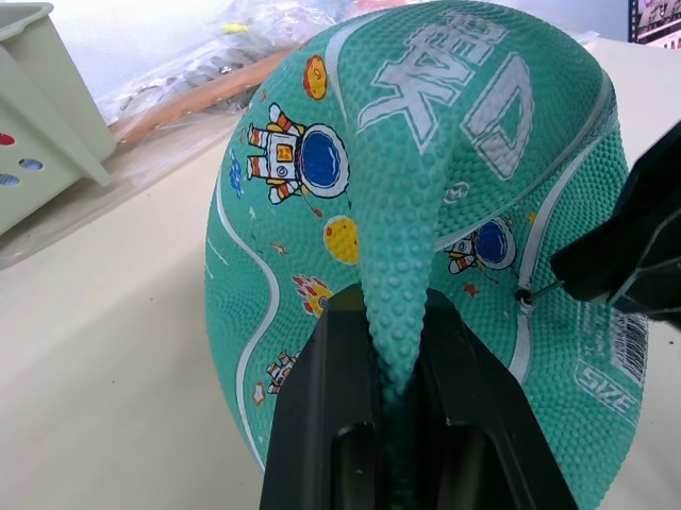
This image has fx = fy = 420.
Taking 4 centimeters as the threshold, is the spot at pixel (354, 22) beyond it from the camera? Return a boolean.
True

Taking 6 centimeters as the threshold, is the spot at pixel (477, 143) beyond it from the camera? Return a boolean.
True

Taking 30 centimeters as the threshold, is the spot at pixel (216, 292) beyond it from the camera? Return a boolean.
False

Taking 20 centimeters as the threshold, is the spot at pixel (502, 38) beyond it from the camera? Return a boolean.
False

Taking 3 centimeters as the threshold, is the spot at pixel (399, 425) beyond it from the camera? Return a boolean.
True

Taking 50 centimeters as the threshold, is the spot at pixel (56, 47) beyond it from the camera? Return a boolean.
False

